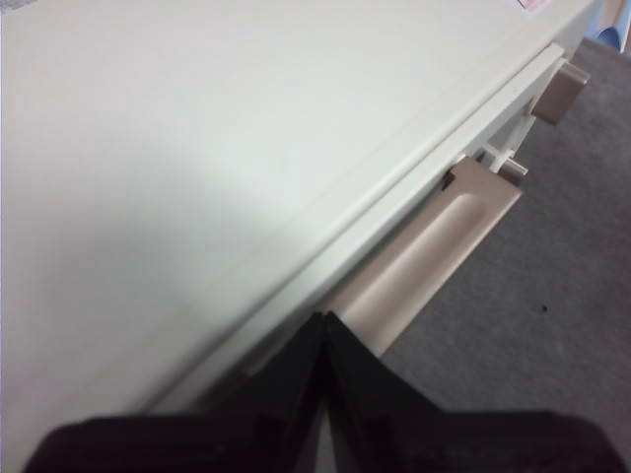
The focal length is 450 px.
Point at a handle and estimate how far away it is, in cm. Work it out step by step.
Pixel: (425, 255)
Edges: (401, 232), (450, 275)
Size in the image = √((450 − 401)² + (275 − 232)²) = 65 px
Actual size ≈ 2.1 cm
Depth = focal length × actual size / size in the image = 450 × 2.1 / 65 = 14.5 cm
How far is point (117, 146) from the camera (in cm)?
15.8
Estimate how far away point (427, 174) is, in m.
0.158
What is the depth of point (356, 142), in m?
0.159
